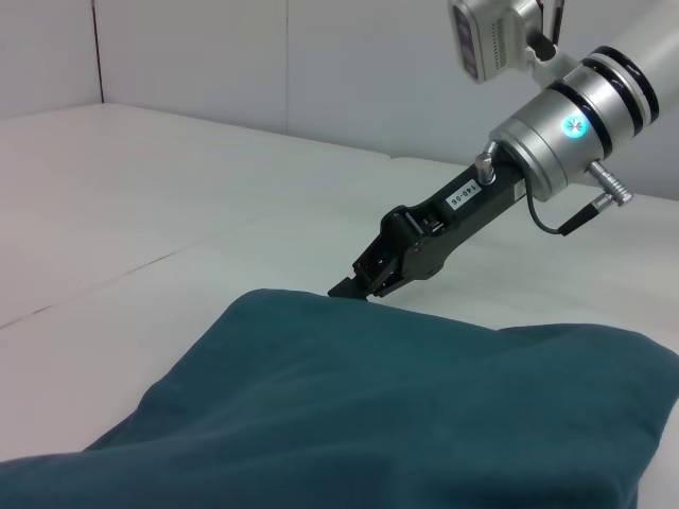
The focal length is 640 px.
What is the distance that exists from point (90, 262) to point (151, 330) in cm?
13.1

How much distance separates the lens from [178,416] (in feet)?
1.119

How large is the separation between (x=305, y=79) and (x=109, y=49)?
15.04 inches

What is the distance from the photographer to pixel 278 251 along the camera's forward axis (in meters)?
0.568

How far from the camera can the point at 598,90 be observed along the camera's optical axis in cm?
39.4

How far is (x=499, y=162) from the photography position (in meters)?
0.411

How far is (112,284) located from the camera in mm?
493

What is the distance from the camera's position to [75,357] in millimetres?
398

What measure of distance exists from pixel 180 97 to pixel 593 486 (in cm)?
95.7

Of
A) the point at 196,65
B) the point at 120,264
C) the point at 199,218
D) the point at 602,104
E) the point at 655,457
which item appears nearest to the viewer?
the point at 655,457

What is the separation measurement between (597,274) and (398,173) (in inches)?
13.11

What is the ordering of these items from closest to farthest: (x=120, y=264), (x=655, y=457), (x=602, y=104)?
1. (x=655, y=457)
2. (x=602, y=104)
3. (x=120, y=264)

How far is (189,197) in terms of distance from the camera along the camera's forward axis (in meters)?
0.697

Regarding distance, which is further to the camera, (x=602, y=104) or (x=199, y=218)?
(x=199, y=218)

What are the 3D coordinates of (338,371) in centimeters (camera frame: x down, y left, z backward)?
(6.7, -0.4, -38.5)

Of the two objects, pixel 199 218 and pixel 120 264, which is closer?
pixel 120 264

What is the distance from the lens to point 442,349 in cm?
41.1

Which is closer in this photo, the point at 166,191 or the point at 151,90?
the point at 166,191

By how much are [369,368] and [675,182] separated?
1.844ft

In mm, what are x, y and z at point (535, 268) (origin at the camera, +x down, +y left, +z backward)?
(8, -172, -553)

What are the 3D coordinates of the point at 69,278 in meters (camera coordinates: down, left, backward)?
(0.014, 0.202, -0.500)

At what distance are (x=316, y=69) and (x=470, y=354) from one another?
65.1 cm

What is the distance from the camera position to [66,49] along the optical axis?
1.067 meters
